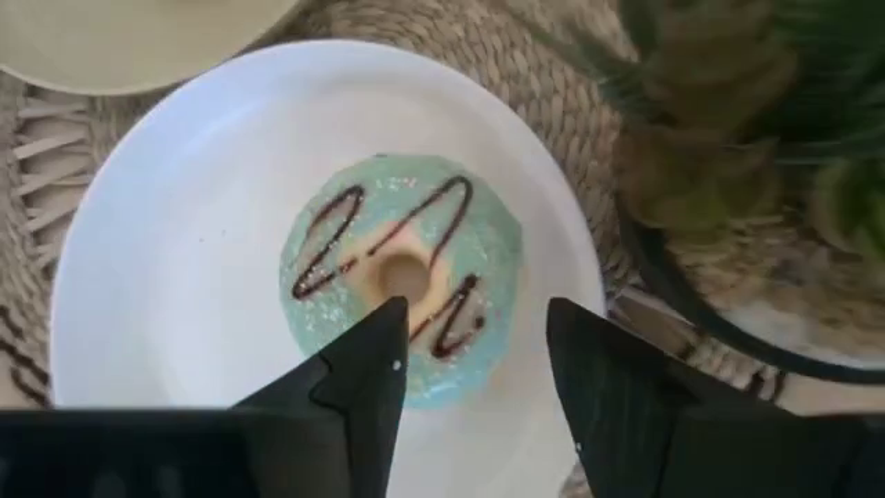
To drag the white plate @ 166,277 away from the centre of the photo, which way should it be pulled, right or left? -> left
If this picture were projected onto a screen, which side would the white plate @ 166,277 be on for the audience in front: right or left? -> left
